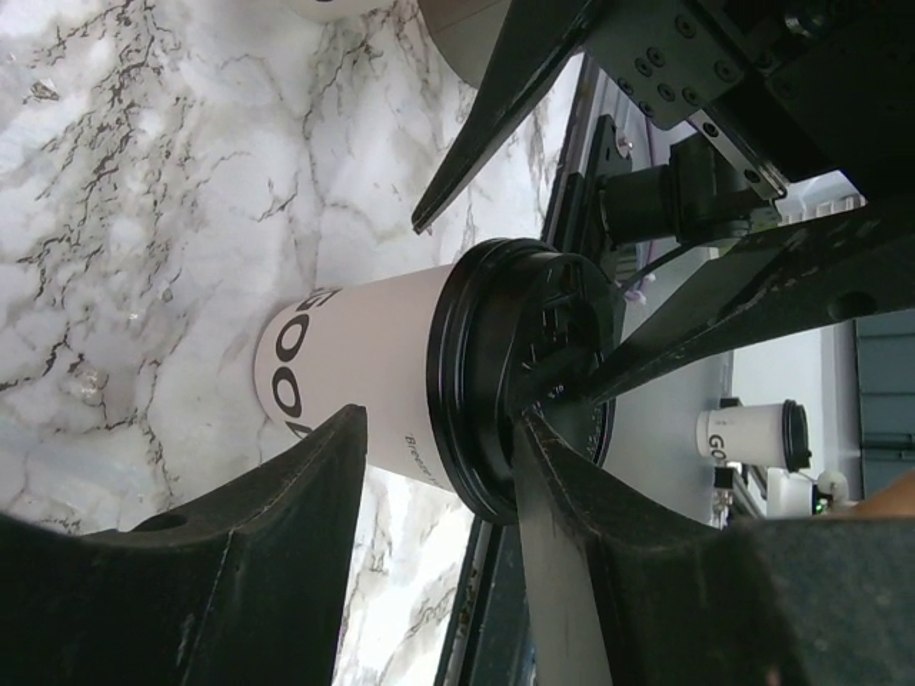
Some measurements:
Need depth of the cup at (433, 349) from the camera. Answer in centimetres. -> About 14.9 cm
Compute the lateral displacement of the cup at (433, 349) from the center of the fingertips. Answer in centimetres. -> 0.1 cm left
